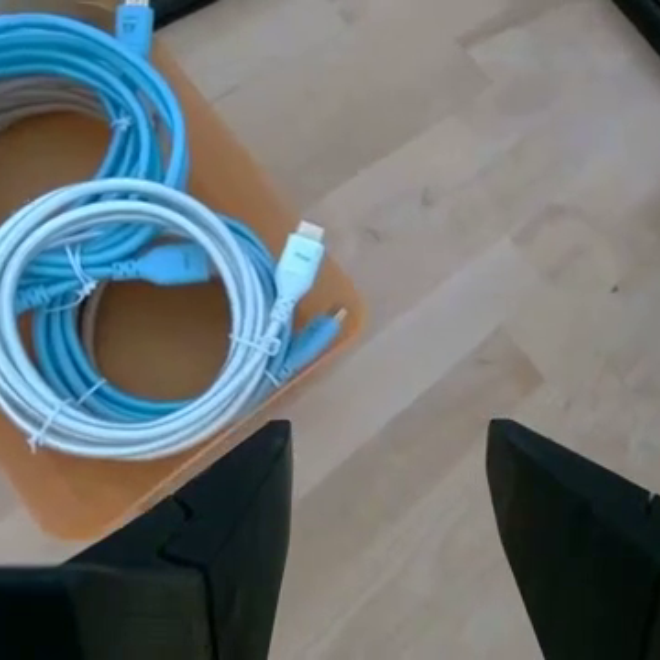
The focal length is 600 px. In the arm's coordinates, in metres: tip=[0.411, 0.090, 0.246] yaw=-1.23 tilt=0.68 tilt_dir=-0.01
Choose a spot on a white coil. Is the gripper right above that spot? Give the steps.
White coil: at (138, 435)
Where the gripper would land: (235, 487)
Gap right in the image ≈ -0.053 m
Gap up in the image ≈ 0.021 m
Image right, in the arm's axes = (cos(yaw), sin(yaw)) = (cos(-1.23), sin(-1.23)) = (0.334, -0.942)
Image up, in the arm's axes = (-sin(yaw), cos(yaw)) = (0.942, 0.334)
Move = gap right × image right + gap up × image up = -0.053 × (0.334, -0.942) + 0.021 × (0.942, 0.334) = (0.002, 0.057) m
Target = tip + move = (0.411, 0.090) + (0.002, 0.057) = (0.413, 0.147) m
Distance to move = √(0.002² + 0.057²) = 0.057 m
Lined up (within 0.02 m)? 0.057 ≥ 0.02, so no
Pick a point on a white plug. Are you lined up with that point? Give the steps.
White plug: at (299, 248)
Where the gripper would land: (235, 487)
Gap right in the image ≈ 0.019 m
Gap up in the image ≈ 0.115 m
Image right, in the arm's axes = (cos(yaw), sin(yaw)) = (cos(-1.23), sin(-1.23)) = (0.334, -0.942)
Image up, in the arm's axes = (-sin(yaw), cos(yaw)) = (0.942, 0.334)
Move = gap right × image right + gap up × image up = 0.019 × (0.334, -0.942) + 0.115 × (0.942, 0.334) = (0.115, 0.021) m
Target = tip + move = (0.411, 0.090) + (0.115, 0.021) = (0.526, 0.111) m
Distance to move = √(0.115² + 0.021²) = 0.117 m
Lined up (within 0.02 m)? 0.117 ≥ 0.02, so no
